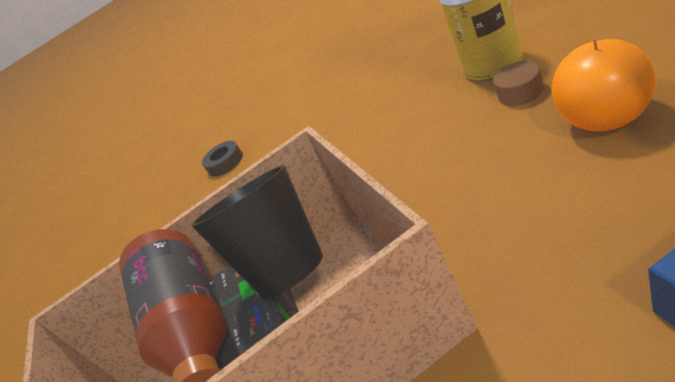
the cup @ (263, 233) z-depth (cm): 36.4
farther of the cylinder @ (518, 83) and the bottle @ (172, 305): cylinder
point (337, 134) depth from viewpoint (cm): 69.3
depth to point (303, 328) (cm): 31.5
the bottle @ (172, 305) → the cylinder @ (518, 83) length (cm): 41.6
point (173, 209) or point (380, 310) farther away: point (173, 209)
